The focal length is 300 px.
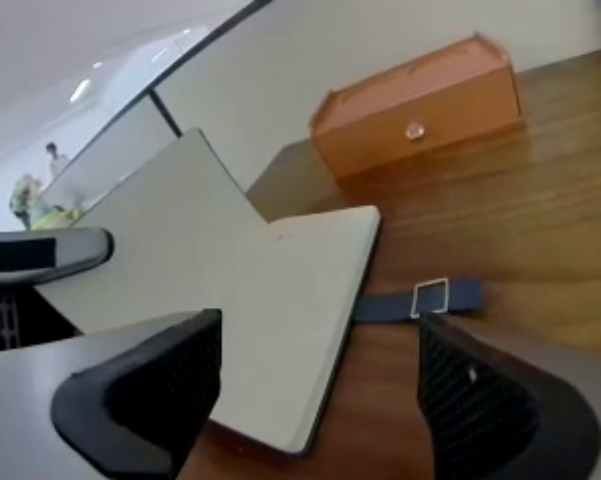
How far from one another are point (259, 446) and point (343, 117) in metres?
0.327

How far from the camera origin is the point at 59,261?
0.152 m

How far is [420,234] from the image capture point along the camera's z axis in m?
0.240

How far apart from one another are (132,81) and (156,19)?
1.136 metres

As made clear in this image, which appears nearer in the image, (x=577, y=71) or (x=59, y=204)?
(x=577, y=71)

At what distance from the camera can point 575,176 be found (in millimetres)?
180

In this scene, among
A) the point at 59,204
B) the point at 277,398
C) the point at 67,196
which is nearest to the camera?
the point at 277,398

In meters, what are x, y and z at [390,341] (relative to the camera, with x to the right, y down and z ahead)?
(0.055, 0.065, 0.189)

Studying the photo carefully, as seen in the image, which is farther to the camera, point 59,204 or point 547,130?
point 59,204

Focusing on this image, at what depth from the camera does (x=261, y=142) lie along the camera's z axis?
2.045 ft

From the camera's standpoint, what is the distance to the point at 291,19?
1.331 ft

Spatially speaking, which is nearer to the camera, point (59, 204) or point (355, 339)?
point (355, 339)

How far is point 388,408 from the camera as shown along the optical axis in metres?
0.160

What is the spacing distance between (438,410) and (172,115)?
780 millimetres

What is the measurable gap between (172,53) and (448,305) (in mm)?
5631

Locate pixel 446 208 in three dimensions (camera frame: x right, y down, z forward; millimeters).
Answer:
(125, -23, 243)

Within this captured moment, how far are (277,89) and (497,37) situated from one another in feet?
1.248

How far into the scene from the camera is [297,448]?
16.2 cm

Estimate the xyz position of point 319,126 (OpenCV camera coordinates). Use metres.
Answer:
(0.024, -0.142, 0.360)

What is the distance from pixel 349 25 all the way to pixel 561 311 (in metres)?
0.445

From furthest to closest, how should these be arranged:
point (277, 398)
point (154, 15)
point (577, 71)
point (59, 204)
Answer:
1. point (154, 15)
2. point (59, 204)
3. point (577, 71)
4. point (277, 398)

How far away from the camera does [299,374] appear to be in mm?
197

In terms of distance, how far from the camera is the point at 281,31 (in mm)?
427
